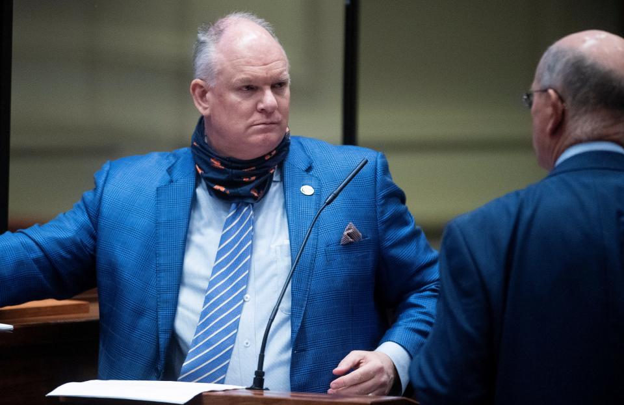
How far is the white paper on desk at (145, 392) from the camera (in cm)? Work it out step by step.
Edge pixels: (46, 396), (242, 387)
Real size parallel to the image plane ≈ 29.4 cm
Size in the image = sqrt((242 - 46)^2 + (396 - 387)^2) = 196 px
Focal length ≈ 3990 px
Depth = focal length * real size / size in the image = 3990 * 29.4 / 196 = 598.5 cm
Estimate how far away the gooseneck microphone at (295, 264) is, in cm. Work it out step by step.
Edge pixels: (358, 164), (255, 390)
Real size parallel to the image plane ≈ 38.2 cm
Size in the image = sqrt((358 - 255)^2 + (390 - 164)^2) = 248 px
Depth = focal length * real size / size in the image = 3990 * 38.2 / 248 = 614.6 cm
